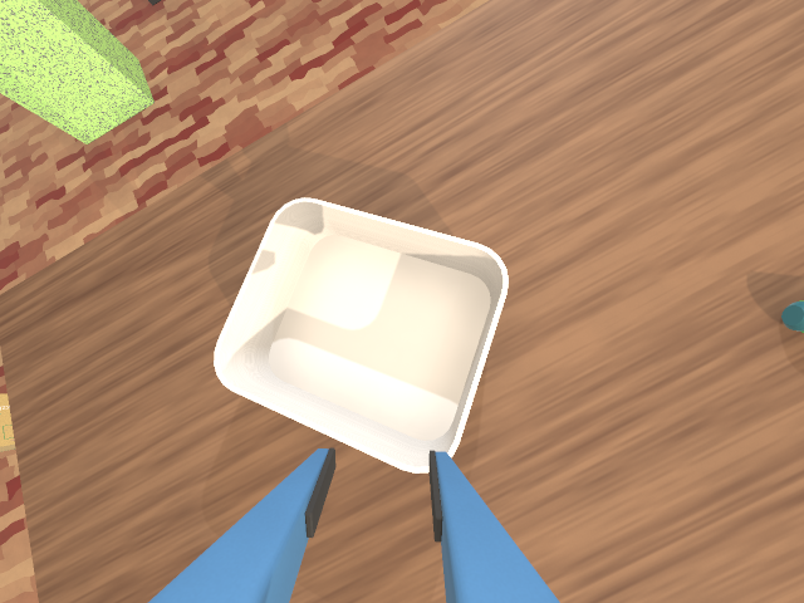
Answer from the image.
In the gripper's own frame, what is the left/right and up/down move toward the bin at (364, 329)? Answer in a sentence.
Move 2.6 centimetres to the left and 1.1 centimetres up to align with the bin.
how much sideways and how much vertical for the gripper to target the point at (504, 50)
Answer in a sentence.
That's 9.7 centimetres to the right and 25.3 centimetres up.
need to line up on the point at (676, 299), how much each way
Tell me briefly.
Just 20.2 centimetres to the right and 4.1 centimetres up.
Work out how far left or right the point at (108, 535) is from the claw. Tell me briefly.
Best guess: 23.7 centimetres to the left.
